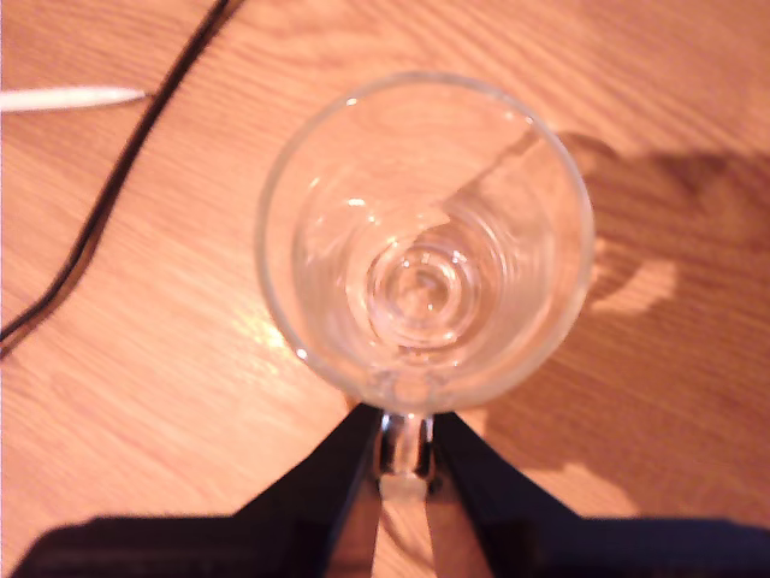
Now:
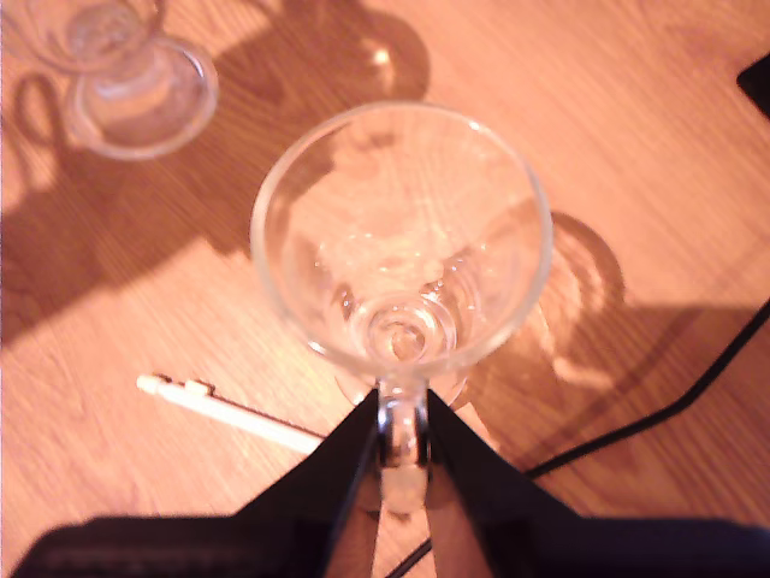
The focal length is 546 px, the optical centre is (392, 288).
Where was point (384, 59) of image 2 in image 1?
out of view
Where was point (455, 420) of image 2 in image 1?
on the gripper
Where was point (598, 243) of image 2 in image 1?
out of view
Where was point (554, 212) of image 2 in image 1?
out of view
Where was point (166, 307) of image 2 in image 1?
out of view
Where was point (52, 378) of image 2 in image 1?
out of view
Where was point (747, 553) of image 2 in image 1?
on the gripper
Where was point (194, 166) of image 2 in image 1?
out of view
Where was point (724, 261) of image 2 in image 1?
out of view
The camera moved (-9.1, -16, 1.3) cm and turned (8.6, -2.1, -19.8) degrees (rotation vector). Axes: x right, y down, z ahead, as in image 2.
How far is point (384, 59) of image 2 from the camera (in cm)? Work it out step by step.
In image 1: out of view, so can't triangulate
Depth by eye ≈ 26.7 cm
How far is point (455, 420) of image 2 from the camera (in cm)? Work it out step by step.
In image 1: it moves with the camera, so can't triangulate
Depth by eye ≈ 11.1 cm
